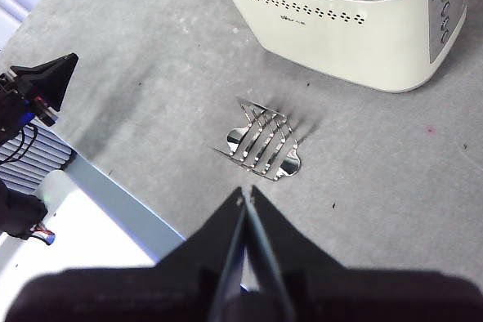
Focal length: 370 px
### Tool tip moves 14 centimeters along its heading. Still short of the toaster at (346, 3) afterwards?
Yes.

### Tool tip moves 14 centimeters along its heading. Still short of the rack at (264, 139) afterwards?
Yes.

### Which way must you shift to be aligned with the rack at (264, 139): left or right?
right

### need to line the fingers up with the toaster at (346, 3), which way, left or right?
right

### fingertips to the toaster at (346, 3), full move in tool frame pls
8.3 centimeters right, 5.5 centimeters up and 22.1 centimeters forward.

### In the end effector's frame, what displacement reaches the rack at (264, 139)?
2.3 centimeters right, 11.9 centimeters down and 33.5 centimeters forward.

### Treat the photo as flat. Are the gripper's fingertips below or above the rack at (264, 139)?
Below.

